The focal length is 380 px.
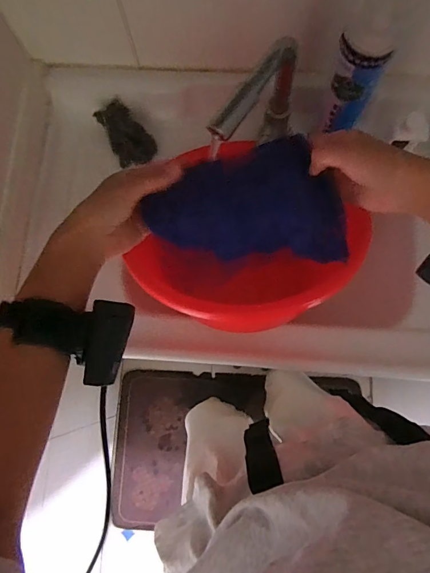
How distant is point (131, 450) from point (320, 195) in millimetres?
1095

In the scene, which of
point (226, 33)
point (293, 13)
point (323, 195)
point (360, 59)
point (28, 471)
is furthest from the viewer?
point (226, 33)

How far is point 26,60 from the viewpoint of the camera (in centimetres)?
62.5

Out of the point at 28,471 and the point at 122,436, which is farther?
the point at 122,436

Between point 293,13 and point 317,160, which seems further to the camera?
point 293,13

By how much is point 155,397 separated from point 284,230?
3.195 feet

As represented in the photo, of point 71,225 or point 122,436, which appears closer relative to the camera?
point 71,225

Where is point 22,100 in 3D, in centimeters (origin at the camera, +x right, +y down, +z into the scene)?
(-31.3, -30.3, 62.7)

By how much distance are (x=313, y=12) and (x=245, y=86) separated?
0.214 meters

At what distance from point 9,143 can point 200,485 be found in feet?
1.886

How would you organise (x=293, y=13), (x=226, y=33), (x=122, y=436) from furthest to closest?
1. (x=122, y=436)
2. (x=226, y=33)
3. (x=293, y=13)

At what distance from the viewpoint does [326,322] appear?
629mm

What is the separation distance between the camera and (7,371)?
0.289 metres

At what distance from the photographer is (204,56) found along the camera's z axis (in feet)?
2.054

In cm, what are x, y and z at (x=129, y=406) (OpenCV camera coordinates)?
(-27.7, 39.0, 124.6)

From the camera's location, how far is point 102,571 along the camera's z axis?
1.140 meters

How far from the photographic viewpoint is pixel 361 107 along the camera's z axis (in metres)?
0.556

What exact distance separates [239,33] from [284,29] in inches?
2.80

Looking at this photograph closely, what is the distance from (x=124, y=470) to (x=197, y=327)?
2.657 ft

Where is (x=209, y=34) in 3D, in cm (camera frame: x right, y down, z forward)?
(-0.9, -39.6, 60.3)

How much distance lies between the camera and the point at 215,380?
4.163ft

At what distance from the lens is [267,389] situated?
3.963 feet

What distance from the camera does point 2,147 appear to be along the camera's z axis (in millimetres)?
601
